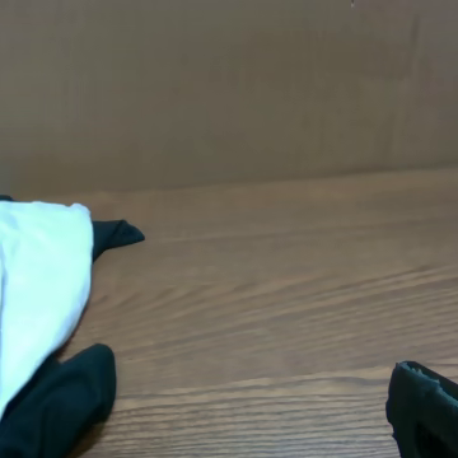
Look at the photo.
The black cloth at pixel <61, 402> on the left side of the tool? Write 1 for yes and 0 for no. 1
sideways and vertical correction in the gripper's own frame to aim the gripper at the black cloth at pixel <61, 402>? 3.1 inches left, then 5.1 inches down
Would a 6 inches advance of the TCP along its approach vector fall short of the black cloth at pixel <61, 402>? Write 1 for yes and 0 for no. 0
